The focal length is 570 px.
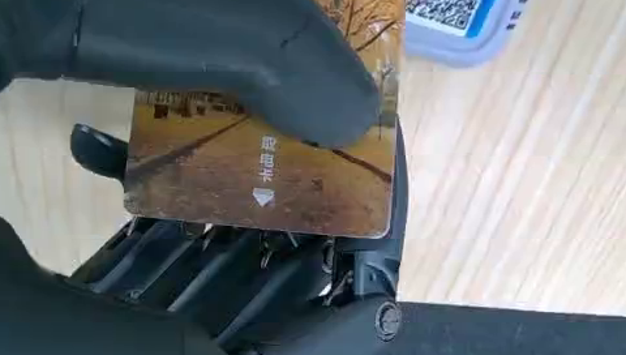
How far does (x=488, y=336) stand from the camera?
1341mm

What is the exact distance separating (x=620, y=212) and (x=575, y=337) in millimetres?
1347

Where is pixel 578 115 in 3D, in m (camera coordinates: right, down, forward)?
(0.093, -0.022, 0.192)

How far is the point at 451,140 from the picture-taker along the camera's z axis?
0.634 feet

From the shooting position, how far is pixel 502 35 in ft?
0.477

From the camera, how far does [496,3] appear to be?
5.54 inches

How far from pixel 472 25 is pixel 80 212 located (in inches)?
5.96

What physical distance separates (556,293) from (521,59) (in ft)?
0.376

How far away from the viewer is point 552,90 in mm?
187

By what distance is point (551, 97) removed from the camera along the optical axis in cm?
18.8

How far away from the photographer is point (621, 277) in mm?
238

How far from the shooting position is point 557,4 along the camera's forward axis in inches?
6.73

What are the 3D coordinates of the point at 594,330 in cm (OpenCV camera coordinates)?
(72.1, 39.3, 137.7)

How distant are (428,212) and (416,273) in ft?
0.100

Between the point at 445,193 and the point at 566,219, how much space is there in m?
0.055

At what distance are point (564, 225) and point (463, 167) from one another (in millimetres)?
55

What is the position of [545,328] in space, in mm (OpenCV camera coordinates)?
(580, 375, 1349)

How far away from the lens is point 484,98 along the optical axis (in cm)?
18.6
